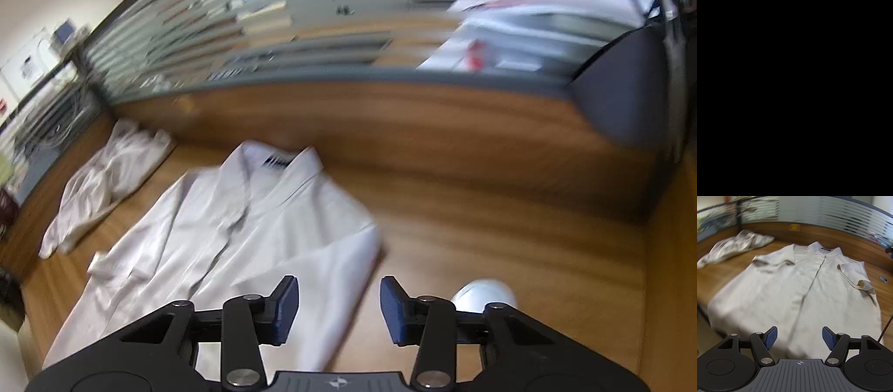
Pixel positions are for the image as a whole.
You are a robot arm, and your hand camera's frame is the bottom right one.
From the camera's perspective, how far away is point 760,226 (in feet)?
2.168

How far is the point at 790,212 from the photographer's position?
540 mm

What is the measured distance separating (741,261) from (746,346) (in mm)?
480

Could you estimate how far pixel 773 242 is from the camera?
0.662 meters

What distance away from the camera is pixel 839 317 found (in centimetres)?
25.7

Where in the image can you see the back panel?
(839, 236)

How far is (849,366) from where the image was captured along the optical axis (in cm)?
4.6

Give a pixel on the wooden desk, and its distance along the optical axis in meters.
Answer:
[892, 292], 0.348 meters

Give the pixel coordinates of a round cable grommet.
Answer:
(883, 279)

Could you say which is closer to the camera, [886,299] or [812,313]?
[812,313]

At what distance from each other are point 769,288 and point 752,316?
0.107 metres

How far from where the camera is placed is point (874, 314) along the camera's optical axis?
260 mm

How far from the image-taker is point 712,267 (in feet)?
1.415

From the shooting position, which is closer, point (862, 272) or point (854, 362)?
point (854, 362)

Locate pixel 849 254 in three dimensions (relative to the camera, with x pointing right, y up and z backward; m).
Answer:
(0.317, 0.235, -0.565)

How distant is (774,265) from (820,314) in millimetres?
266

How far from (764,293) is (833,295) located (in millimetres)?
204

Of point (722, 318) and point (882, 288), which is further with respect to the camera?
point (882, 288)

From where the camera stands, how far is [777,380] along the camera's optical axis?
1.59 inches

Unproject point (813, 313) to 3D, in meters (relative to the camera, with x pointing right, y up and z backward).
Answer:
(0.045, -0.049, -0.265)
